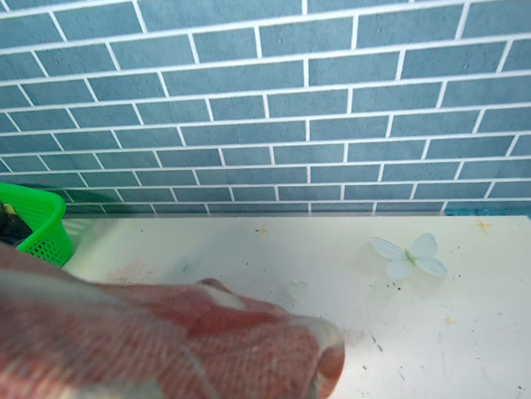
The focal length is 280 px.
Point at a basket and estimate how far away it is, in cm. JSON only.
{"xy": [38, 206], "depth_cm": 52.3}
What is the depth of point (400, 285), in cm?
42.5
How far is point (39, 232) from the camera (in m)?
0.443
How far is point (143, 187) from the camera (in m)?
0.584
